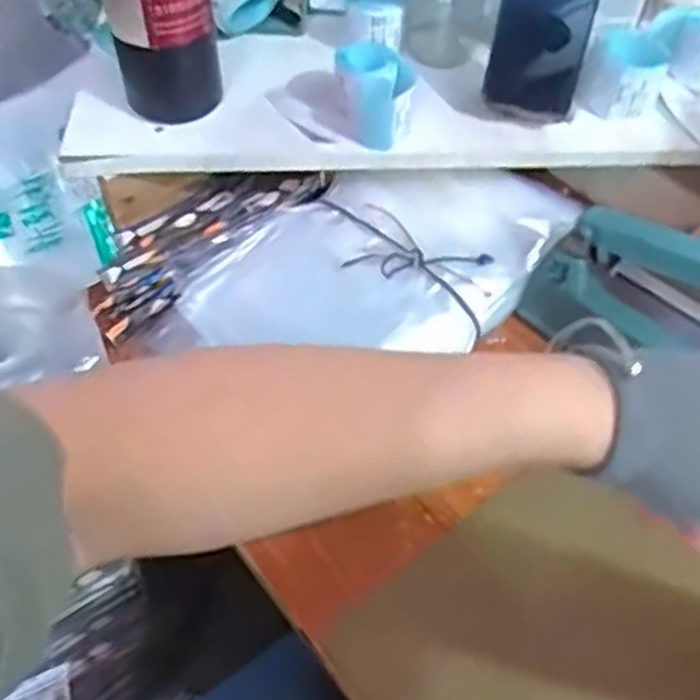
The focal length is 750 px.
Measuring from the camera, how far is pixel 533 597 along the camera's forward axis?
1.957ft

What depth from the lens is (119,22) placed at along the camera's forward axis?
0.58 metres

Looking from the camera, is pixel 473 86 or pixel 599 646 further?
pixel 473 86

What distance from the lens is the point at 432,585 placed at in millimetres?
604

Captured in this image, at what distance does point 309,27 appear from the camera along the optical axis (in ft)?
2.54

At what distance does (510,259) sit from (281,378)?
41.2cm

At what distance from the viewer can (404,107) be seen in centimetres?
62.3

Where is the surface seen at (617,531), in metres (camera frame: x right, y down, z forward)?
(0.210, 0.142, 0.586)

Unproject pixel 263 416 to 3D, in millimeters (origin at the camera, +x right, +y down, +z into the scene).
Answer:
(-30, 23, 262)

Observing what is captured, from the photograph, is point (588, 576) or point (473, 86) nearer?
point (588, 576)

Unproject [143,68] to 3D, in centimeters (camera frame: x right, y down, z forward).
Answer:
(-17.1, -23.4, 62.8)

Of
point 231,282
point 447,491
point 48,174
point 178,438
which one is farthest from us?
point 48,174

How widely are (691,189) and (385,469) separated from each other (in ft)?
1.76

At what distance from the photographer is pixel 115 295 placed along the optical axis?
64.6cm

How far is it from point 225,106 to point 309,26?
0.571ft

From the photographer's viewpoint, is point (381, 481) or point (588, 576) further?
point (588, 576)

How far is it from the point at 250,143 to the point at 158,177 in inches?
3.40

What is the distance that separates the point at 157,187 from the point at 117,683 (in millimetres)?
519

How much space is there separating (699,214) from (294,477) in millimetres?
553

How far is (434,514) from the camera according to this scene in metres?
0.57

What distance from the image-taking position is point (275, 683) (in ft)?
1.86

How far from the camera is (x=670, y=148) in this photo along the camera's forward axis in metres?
0.65

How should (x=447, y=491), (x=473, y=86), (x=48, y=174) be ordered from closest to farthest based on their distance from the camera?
(x=447, y=491)
(x=473, y=86)
(x=48, y=174)
